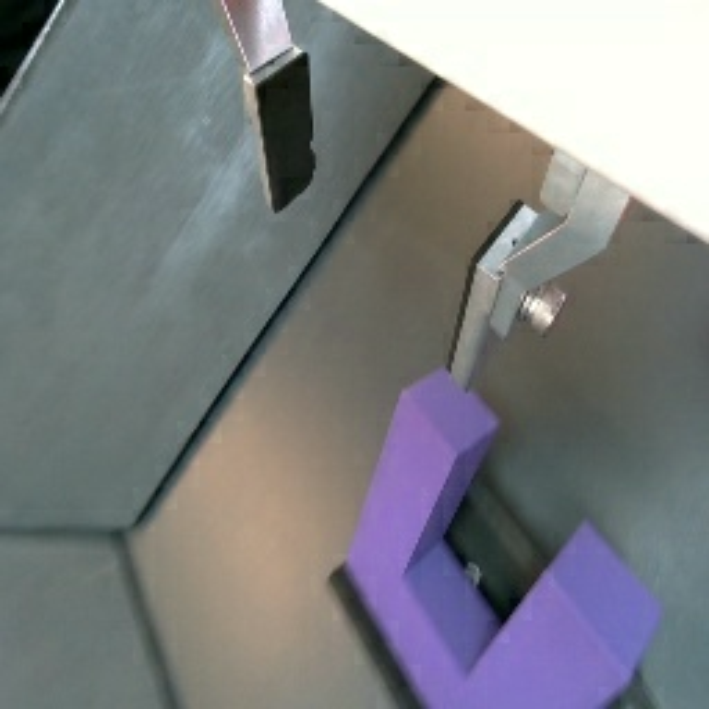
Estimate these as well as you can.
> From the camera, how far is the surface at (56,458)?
0.330m
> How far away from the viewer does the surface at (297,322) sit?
0.325m
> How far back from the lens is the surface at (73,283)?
0.311m
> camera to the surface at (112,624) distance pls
0.315m
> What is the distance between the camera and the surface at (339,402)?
0.294m
